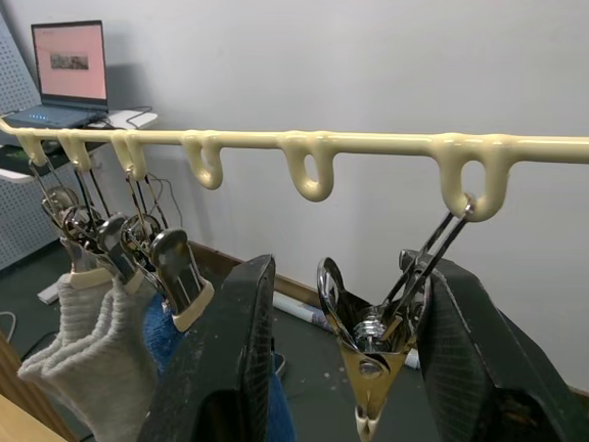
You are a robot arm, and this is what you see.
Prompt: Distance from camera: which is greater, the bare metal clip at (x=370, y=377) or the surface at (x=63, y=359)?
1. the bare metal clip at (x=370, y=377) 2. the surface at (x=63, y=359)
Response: 2. the surface at (x=63, y=359)

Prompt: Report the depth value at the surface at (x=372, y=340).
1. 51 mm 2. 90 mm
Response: 2. 90 mm

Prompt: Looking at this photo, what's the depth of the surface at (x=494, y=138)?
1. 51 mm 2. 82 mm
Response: 2. 82 mm

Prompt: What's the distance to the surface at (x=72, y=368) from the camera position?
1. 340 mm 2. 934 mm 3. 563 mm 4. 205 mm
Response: 4. 205 mm

